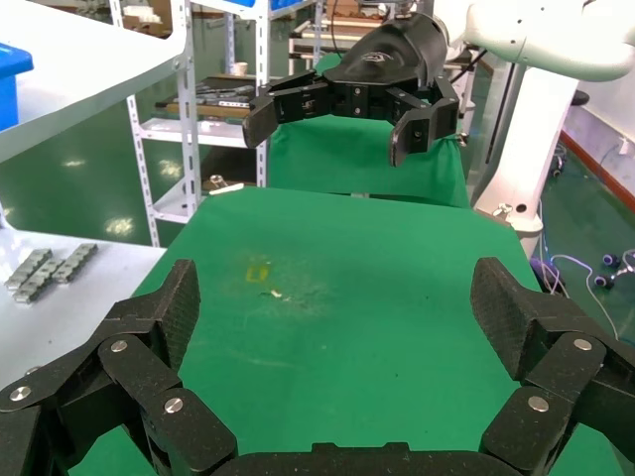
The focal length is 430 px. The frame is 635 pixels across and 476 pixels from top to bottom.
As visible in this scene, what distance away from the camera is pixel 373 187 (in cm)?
150.1

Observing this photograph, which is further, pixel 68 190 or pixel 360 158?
pixel 68 190

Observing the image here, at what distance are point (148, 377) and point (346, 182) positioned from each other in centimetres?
141.0

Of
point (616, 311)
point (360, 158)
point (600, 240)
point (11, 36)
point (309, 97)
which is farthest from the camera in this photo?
point (600, 240)

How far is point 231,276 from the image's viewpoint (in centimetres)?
65.4

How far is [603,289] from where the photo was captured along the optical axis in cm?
224.8

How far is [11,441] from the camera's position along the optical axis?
0.257 ft

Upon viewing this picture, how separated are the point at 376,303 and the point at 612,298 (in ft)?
6.871

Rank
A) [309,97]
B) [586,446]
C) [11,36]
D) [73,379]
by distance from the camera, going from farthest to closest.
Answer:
[11,36] → [586,446] → [309,97] → [73,379]

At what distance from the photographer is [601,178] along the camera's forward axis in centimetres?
334.4

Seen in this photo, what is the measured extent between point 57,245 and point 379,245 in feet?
2.125

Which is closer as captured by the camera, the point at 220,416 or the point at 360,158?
the point at 220,416

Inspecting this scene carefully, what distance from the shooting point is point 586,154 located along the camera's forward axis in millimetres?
3567

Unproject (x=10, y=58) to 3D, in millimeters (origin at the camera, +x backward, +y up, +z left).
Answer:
(-337, 145, 247)

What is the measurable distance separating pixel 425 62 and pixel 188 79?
472mm

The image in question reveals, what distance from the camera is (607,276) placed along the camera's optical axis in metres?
2.332

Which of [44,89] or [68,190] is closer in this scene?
[44,89]

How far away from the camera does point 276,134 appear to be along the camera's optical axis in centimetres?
136.9

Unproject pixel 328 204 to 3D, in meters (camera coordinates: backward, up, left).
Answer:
(-0.864, 0.066, -0.022)

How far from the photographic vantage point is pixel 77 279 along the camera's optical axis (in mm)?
781

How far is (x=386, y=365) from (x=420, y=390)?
4.9 centimetres

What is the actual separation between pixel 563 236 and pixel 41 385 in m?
2.983

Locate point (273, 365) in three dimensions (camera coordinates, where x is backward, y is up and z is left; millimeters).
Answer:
(-520, -155, 54)
